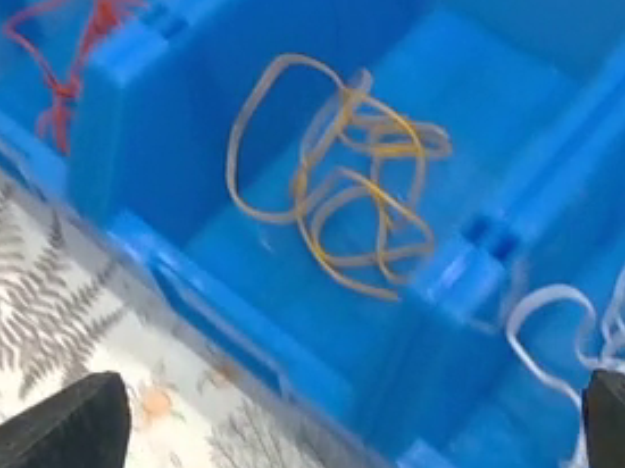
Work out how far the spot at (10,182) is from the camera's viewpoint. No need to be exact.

18 in.

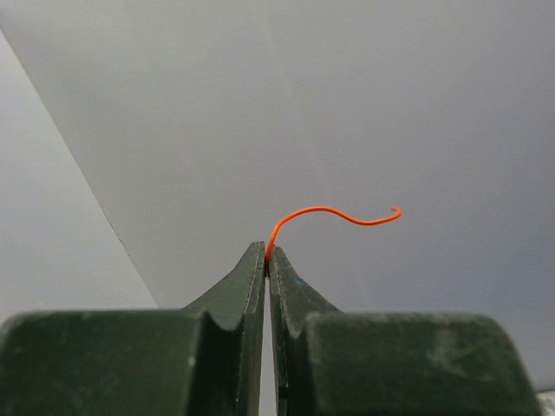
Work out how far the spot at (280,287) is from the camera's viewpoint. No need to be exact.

4 in.

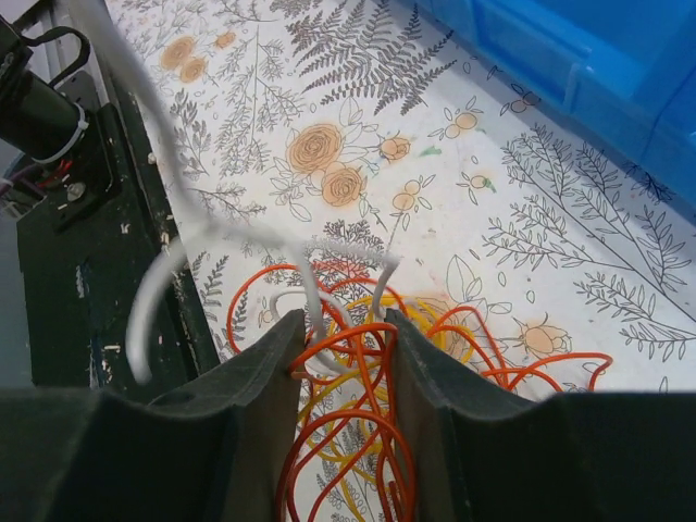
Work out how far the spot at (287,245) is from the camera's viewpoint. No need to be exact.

10 in.

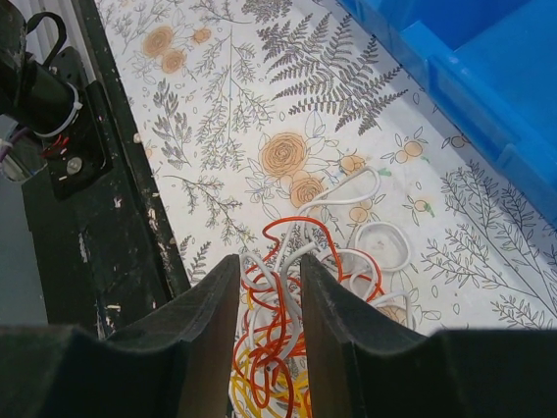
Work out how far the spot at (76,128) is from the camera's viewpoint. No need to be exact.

16 in.

